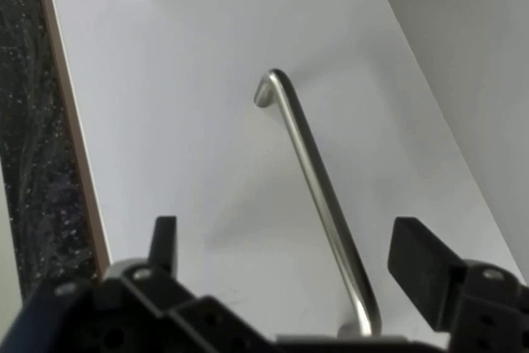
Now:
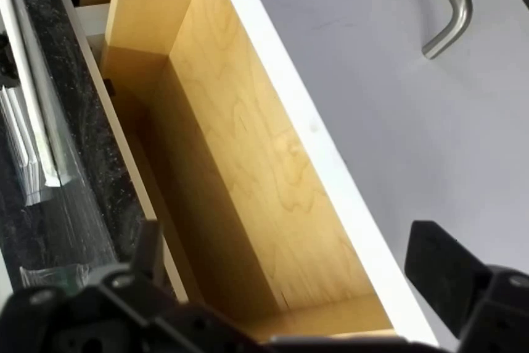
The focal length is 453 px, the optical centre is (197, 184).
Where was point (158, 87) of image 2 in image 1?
hidden
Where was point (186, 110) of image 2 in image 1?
hidden
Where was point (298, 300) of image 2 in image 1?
out of view
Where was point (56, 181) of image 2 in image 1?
hidden
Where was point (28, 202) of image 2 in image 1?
hidden
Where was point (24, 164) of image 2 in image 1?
hidden
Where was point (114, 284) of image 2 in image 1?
on the gripper
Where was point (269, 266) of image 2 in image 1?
out of view
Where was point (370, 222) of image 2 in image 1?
out of view
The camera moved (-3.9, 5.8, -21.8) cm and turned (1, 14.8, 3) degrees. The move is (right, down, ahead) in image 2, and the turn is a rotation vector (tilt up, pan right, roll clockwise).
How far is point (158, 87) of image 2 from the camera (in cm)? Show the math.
In image 1: hidden, so can't triangulate
Depth by eye: about 61.7 cm
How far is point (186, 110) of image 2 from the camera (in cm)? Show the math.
In image 1: hidden, so can't triangulate
Depth by eye: about 56.3 cm
